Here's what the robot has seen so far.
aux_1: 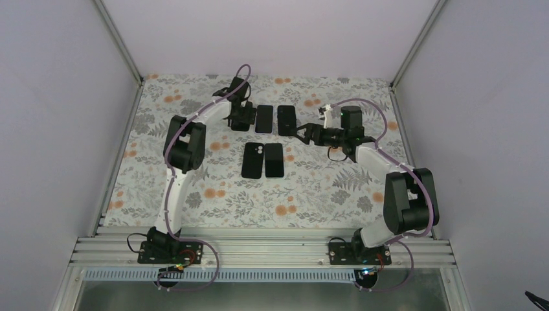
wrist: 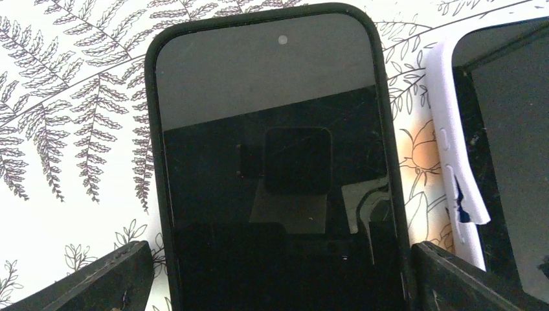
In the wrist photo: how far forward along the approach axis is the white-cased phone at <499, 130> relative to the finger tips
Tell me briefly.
The white-cased phone at <499, 130> is 11mm ahead.
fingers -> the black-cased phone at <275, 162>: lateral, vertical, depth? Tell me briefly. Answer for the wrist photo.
2mm to the left, 32mm up and 8mm forward.
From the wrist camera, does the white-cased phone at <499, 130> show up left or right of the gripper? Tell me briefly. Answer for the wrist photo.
From what I can see, right.
